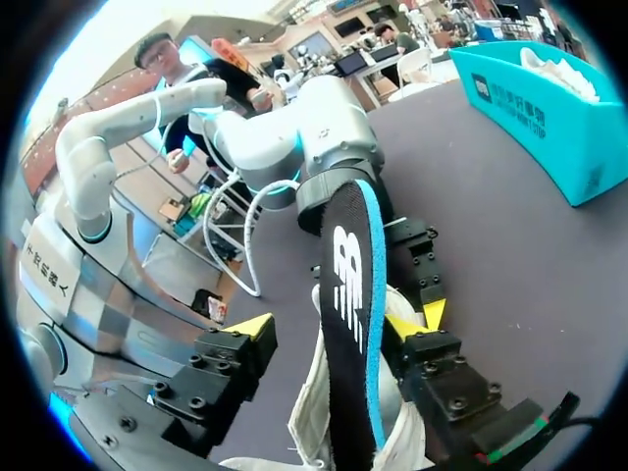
From this vantage point, how far off is the surface at (320,96)? 23.4 centimeters
From this vantage point, how far off is the surface at (198,118)? 41.2 centimeters
From this vantage point, how far off is the surface at (182,176)? 209.1 centimeters
From this vantage point, how far off is the surface at (379,187)? 18.0 centimeters
From this vantage point, how far off is the surface at (397,97)? 133.6 centimeters
From this vantage point, how far off is the surface at (406,102)? 48.9 centimeters
